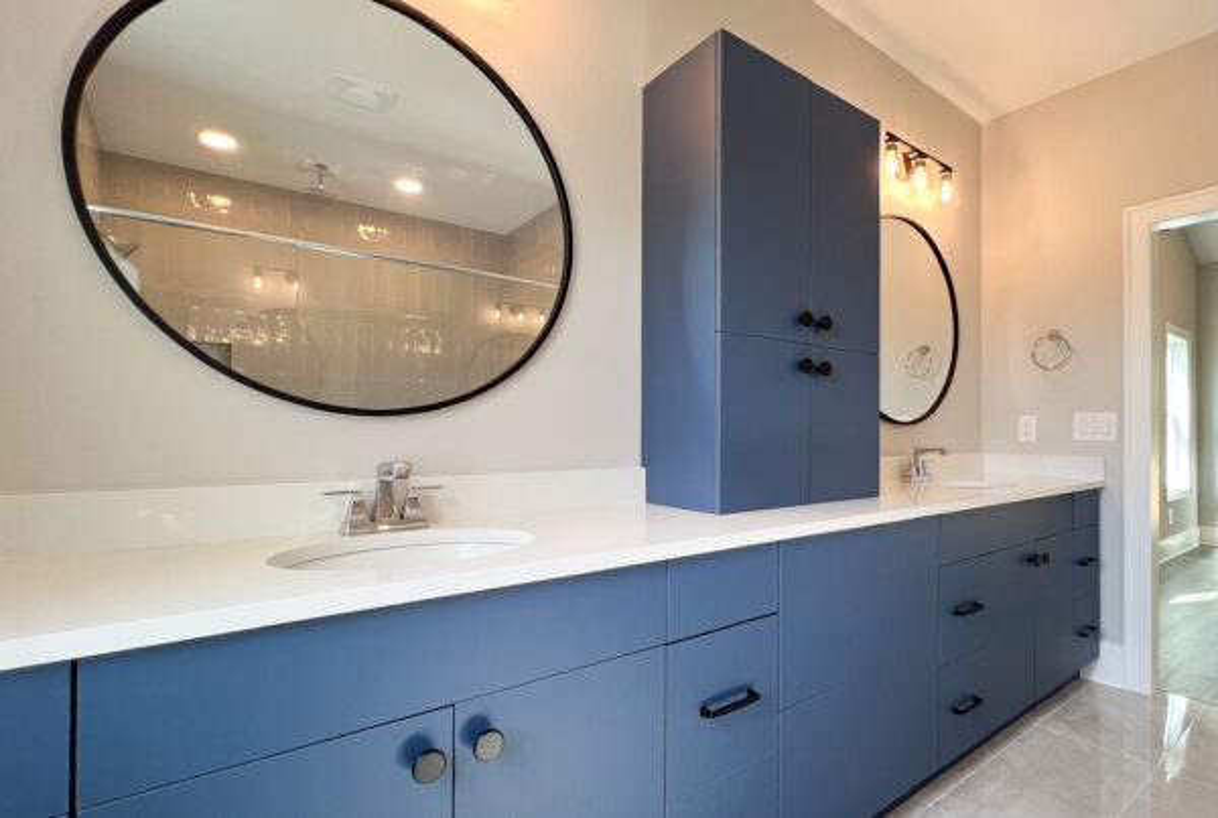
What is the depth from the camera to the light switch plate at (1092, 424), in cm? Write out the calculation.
Edge pixels: (1072, 426), (1117, 426)
True span parallel to the image plane: about 19.3 cm
Span in the image = 1117 - 1072 = 45 px
Focal length: about 570 px
Depth = focal length * true span / span in the image = 570 * 19.3 / 45 = 244.5 cm
